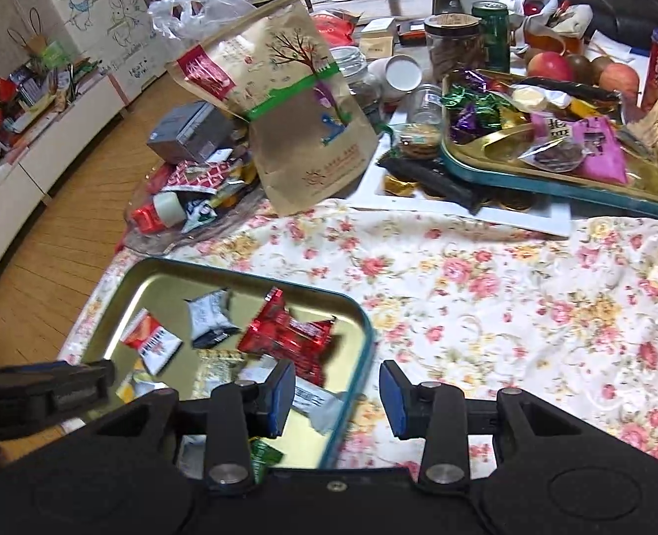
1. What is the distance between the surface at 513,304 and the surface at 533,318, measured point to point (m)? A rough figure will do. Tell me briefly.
Estimated: 0.02 m.
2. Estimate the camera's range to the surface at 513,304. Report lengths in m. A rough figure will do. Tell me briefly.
Around 0.29 m.
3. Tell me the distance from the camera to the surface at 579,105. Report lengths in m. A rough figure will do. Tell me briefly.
The surface at 579,105 sits about 0.31 m away.
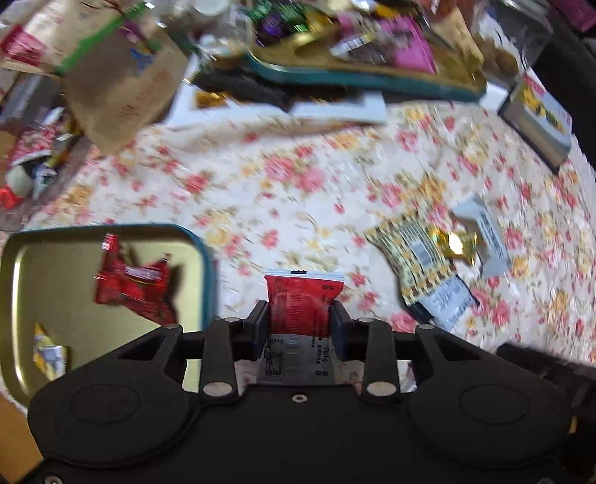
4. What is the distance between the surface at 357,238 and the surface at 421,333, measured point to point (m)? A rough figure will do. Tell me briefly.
Estimated: 0.15 m.
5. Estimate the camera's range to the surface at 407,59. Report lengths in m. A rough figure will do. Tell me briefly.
Around 0.23 m.
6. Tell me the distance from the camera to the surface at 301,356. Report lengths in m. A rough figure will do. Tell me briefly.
The surface at 301,356 sits about 0.14 m away.
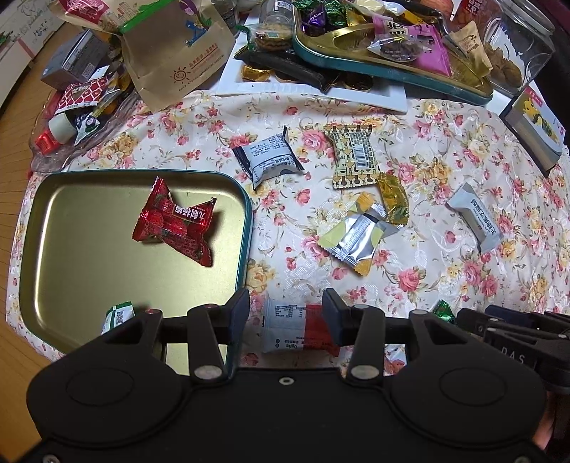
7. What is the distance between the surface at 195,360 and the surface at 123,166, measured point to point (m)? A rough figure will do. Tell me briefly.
Estimated: 0.29 m.
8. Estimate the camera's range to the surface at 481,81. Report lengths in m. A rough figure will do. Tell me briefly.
Around 0.25 m.
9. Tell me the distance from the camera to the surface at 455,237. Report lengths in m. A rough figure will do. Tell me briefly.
The surface at 455,237 sits about 0.24 m away.
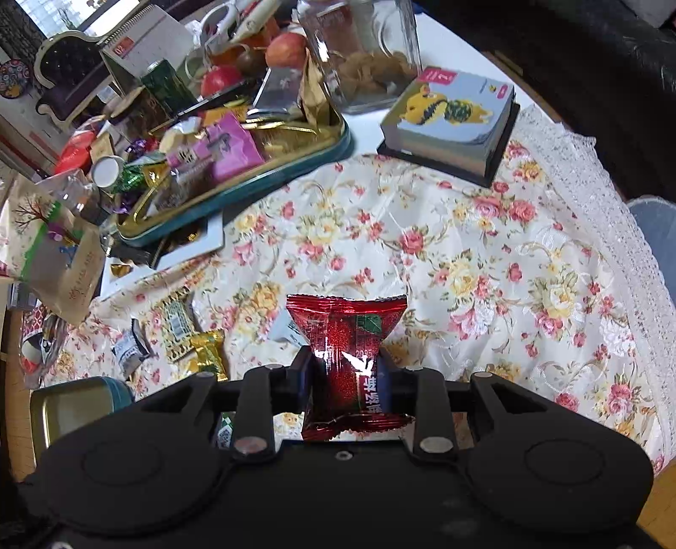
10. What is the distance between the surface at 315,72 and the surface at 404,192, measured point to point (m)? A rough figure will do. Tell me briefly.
Estimated: 0.19 m.
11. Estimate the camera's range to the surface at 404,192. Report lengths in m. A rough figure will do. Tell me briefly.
Around 0.28 m.
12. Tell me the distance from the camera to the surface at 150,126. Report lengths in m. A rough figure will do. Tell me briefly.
The surface at 150,126 sits about 0.40 m away.
